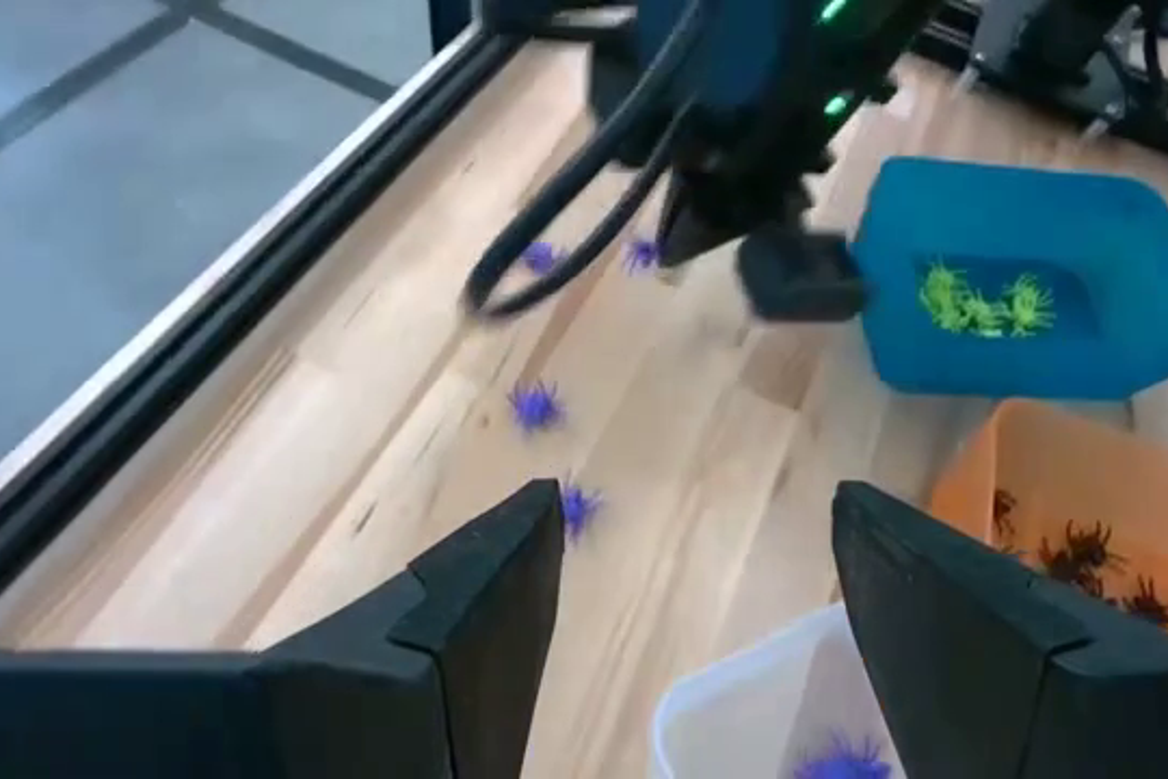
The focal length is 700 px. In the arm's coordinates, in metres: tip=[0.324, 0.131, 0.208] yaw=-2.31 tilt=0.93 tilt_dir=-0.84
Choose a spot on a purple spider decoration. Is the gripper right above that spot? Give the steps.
Purple spider decoration: pixel (535, 401)
Where the gripper would land: (604, 725)
Error right in the image ~ -0.040 m
Error up in the image ~ 0.151 m
Image right, in the arm's axes = (cos(yaw), sin(yaw)) = (cos(-2.31), sin(-2.31)) = (-0.674, -0.739)
Image up, in the arm's axes = (-sin(yaw), cos(yaw)) = (0.739, -0.674)
Move = error right * image right + error up * image up = -0.040 * (-0.674, -0.739) + 0.151 * (0.739, -0.674) = (0.139, -0.072) m
Goal = tip + move = (0.324, 0.131) + (0.139, -0.072) = (0.463, 0.059) m
Length of the move = sqrt(0.139**2 + (-0.072)**2) = 0.157 m
Lined up (within 0.02 m)? 0.157 >= 0.02, so no
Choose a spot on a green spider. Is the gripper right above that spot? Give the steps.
Green spider: pixel (1030, 299)
Where the gripper would land: (604, 725)
Error right in the image ~ 0.267 m
Error up in the image ~ 0.252 m
Image right, in the arm's axes = (cos(yaw), sin(yaw)) = (cos(-2.31), sin(-2.31)) = (-0.674, -0.739)
Image up, in the arm's axes = (-sin(yaw), cos(yaw)) = (0.739, -0.674)
Move = error right * image right + error up * image up = 0.267 * (-0.674, -0.739) + 0.252 * (0.739, -0.674) = (0.006, -0.367) m
Goal = tip + move = (0.324, 0.131) + (0.006, -0.367) = (0.330, -0.236) m
Length of the move = sqrt(0.006**2 + (-0.367)**2) = 0.367 m
Lined up (within 0.02 m)? 0.367 >= 0.02, so no
